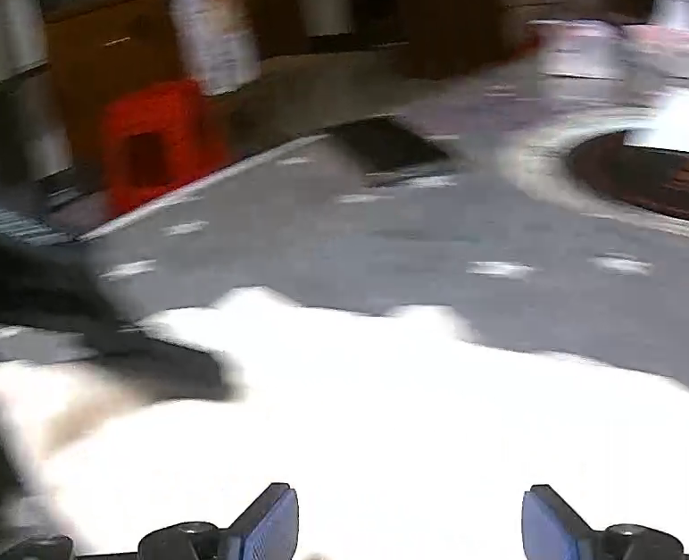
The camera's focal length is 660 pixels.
Quick one: depth of point column 260, row 77, in millimetres? Number only.
Answer: 2473
Determine whether point column 340, row 79 or point column 616, row 168 is closer to the camera.
Answer: point column 616, row 168
Depth check: is point column 446, row 36 in front of point column 634, row 174 from the camera's point of view? Yes or no?
Answer: No.
How much extra depth does point column 266, row 366 have over point column 636, row 543, in millimetres? Number only.
Answer: 198
Can you measure point column 634, row 174 to point column 616, row 168, in millimetres? Number only.
Answer: 18
Measure the straight-line distance from point column 636, row 543 to point column 260, row 77. Report lengths in millimetres. Number only.
Answer: 2554
